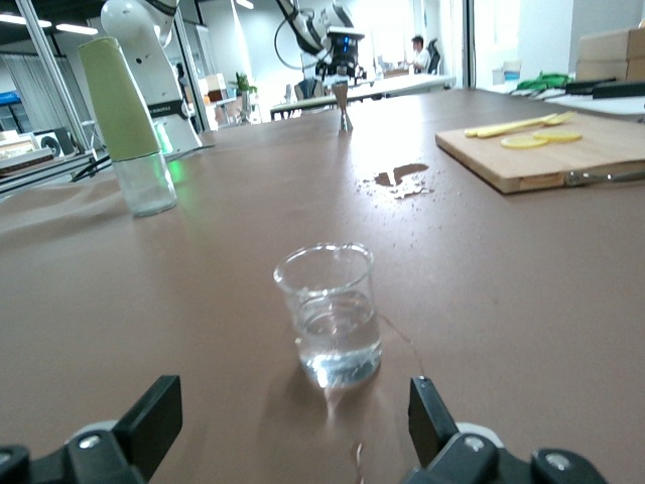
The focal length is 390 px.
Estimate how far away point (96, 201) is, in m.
0.68
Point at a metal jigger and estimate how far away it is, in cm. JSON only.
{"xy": [339, 88], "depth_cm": 94.5}
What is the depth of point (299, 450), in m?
0.16
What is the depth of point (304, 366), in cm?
20.7
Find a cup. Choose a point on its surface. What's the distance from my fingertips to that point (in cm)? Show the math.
Where the fingertips would meet: at (299, 385), depth ≈ 16.4 cm
Cup: at (337, 343), depth ≈ 19.1 cm
Forward = object depth - fingertip depth = 19.1 - 16.4 = 2.7 cm
Right of the fingertips ≈ 1.7 cm
Down from the fingertips ≈ -1.1 cm
Total distance = √(forward² + right² + down²) = √(2.7² + 1.7² + (-1.1)²) = 3.4 cm
